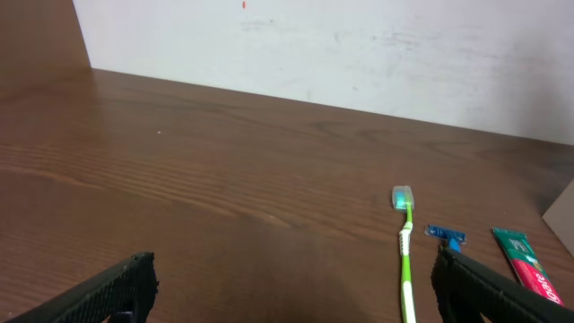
Prompt: What is the two-direction offset between the gripper axis and the toothpaste tube?
Response: right 23.3 centimetres / down 14.4 centimetres

Prompt: Determine whether the toothbrush at 404,201 is within 21 centimetres of the end-effector fingertips.
Response: no

Prompt: If the hand keeps moving straight where it points, how far until the fingertips are level with the toothpaste tube?
Response: approx. 13.4 centimetres

